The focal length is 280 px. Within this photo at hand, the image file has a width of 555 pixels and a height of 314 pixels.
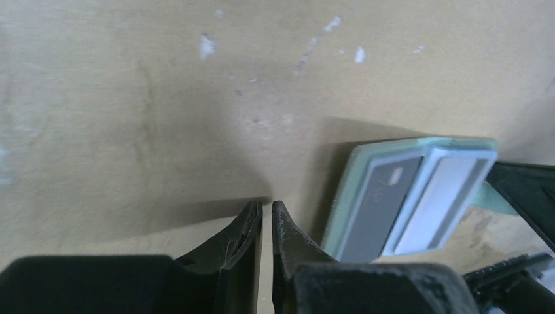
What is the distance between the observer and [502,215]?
0.30 metres

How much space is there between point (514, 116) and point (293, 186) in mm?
187

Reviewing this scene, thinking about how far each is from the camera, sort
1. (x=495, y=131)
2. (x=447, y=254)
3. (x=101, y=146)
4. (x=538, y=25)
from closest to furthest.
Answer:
1. (x=101, y=146)
2. (x=538, y=25)
3. (x=495, y=131)
4. (x=447, y=254)

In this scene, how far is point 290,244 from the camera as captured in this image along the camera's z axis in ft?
0.28

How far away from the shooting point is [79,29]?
8.7 cm

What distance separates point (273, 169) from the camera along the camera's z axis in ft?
0.47

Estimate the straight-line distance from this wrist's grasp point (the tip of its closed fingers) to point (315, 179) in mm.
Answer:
32

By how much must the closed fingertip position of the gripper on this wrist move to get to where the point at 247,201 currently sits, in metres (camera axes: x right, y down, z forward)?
(-0.010, -0.003, 0.000)

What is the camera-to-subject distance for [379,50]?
13.5cm

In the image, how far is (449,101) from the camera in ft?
0.57

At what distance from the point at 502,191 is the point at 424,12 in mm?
164

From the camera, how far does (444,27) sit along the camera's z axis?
0.14 meters

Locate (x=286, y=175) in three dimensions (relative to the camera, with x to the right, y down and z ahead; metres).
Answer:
(0.002, 0.008, 0.150)

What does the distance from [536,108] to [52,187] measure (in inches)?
12.37

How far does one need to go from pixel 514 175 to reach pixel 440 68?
12.2 centimetres

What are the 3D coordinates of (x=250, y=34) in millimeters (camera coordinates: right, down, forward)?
(-12, -48, 108)

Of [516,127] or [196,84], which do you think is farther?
[516,127]

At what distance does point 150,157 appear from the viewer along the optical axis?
4.56 inches

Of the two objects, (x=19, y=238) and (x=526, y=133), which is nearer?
(x=19, y=238)

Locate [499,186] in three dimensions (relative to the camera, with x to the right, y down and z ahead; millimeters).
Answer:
(171, 21, 219)

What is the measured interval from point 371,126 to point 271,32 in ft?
0.26

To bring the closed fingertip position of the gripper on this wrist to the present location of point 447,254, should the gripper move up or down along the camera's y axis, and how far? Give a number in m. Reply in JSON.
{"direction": "down", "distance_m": 0.074}

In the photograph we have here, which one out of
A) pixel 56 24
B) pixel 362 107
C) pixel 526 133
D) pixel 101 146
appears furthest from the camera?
pixel 526 133

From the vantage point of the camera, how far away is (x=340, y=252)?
0.529 feet

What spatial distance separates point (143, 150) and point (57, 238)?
0.174 ft

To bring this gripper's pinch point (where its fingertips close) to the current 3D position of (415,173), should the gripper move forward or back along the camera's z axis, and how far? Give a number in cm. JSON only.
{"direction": "forward", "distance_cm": 2.5}

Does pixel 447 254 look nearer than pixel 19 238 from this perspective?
No
